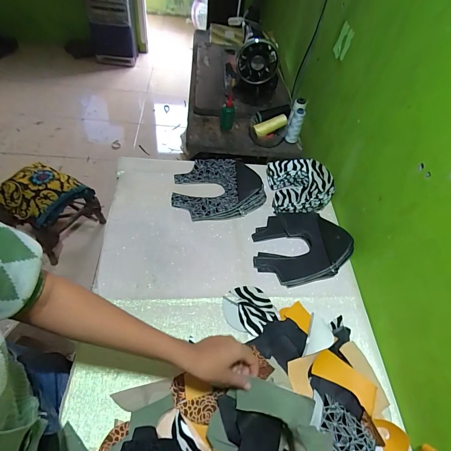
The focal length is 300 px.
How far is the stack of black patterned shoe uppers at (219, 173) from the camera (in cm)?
80.9
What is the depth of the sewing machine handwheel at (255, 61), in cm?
96.4
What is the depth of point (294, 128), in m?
0.95
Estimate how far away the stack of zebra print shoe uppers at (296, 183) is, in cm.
82.8
